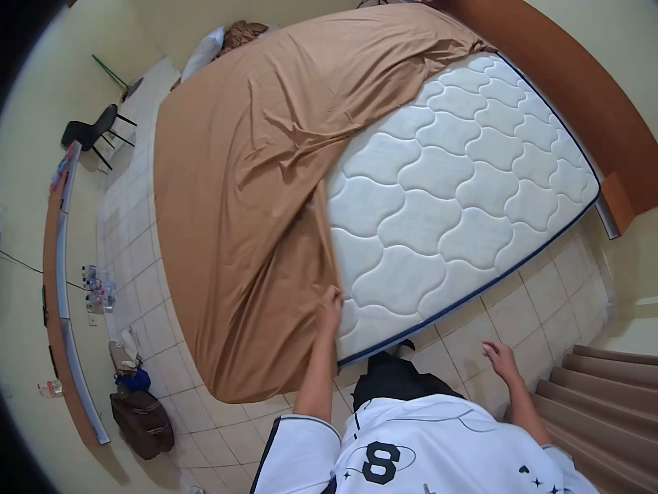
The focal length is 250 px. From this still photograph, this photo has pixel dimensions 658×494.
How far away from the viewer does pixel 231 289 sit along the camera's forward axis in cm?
80.2

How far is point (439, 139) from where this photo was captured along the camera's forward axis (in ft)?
2.710

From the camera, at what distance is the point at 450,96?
2.833 feet

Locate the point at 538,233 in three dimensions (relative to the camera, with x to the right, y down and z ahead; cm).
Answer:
(76.1, -5.5, 69.6)

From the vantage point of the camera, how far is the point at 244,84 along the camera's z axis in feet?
3.284

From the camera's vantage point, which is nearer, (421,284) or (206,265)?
(421,284)

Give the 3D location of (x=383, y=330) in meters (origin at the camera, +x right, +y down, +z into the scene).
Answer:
(0.155, 0.246, 0.702)

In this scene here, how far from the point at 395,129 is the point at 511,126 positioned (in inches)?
21.70

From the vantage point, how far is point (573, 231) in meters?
1.087

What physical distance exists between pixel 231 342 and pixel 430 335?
936 millimetres

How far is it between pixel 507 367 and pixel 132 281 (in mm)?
2218

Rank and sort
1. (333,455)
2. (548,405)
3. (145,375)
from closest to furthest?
(333,455) → (548,405) → (145,375)

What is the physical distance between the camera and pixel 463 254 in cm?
71.4

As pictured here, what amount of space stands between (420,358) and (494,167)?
3.153 ft

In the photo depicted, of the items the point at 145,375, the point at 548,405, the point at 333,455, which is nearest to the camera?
the point at 333,455

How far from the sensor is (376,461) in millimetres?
196

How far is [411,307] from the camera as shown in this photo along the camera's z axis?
28.16 inches

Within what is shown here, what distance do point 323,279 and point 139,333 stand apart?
5.355ft

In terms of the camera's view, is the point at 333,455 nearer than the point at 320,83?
Yes

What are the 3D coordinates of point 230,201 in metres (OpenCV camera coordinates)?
(-0.363, -0.164, 0.869)

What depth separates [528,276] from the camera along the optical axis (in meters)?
1.110

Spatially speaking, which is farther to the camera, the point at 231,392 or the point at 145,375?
the point at 145,375

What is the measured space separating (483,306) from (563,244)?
75.5cm
